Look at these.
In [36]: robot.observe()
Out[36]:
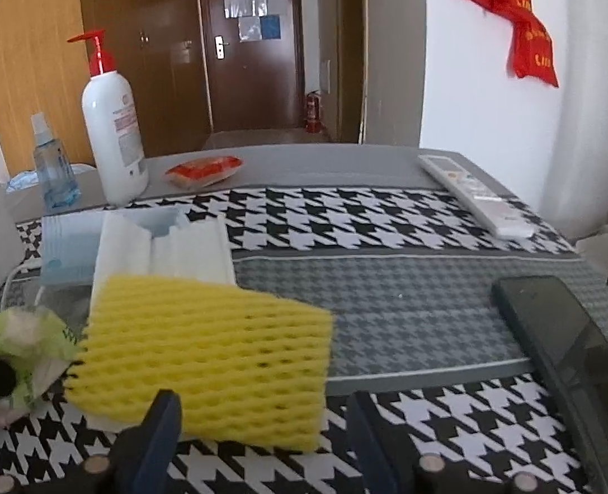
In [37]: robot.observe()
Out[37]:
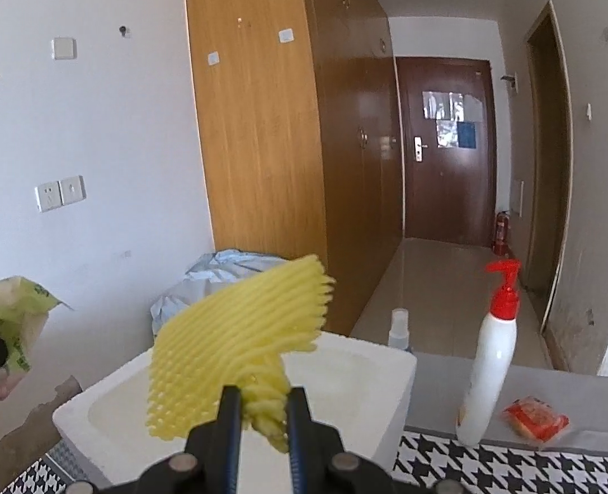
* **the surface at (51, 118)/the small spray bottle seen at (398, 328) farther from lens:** the surface at (51, 118)
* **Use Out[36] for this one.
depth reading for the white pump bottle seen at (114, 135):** 29.6 cm
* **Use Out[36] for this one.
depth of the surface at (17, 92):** 100.5 cm
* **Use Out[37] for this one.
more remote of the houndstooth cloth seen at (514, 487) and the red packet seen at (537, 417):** the red packet
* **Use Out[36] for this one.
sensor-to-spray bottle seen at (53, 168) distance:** 32.6 cm
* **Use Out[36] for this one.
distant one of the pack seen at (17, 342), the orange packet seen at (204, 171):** the orange packet
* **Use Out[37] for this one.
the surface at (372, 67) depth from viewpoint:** 221.6 cm
